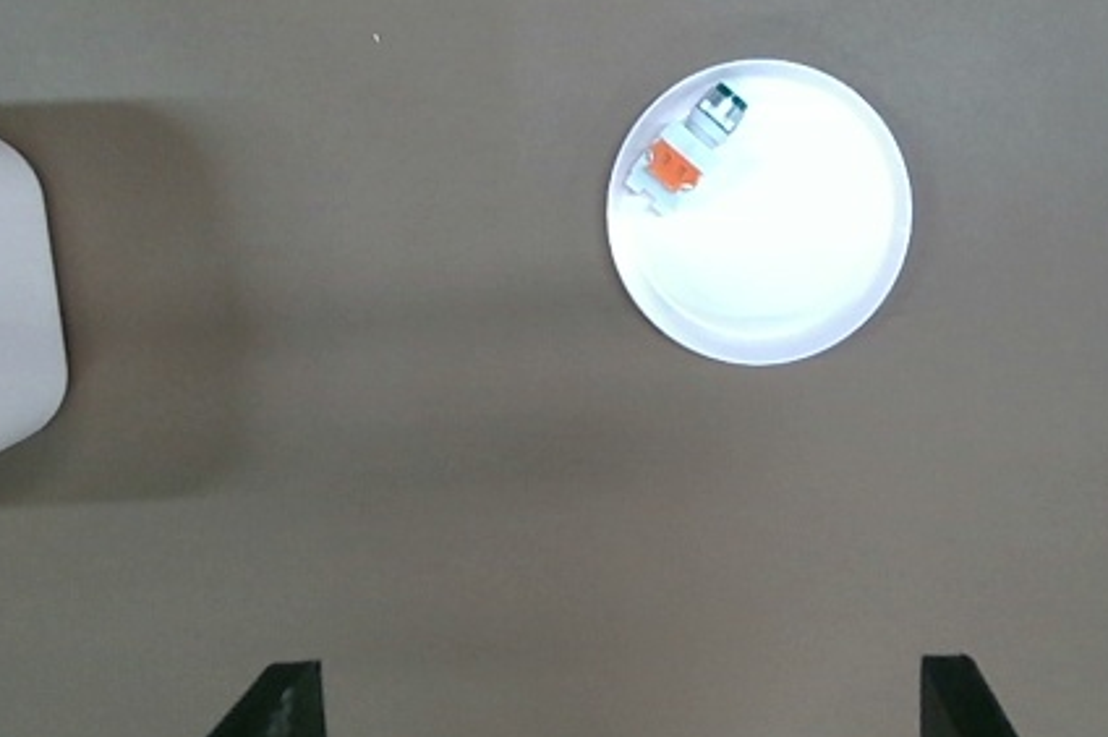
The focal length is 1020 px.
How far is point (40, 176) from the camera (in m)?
0.634
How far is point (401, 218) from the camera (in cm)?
63.3
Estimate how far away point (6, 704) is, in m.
0.686
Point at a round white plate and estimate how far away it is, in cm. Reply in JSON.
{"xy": [769, 265], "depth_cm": 62.9}
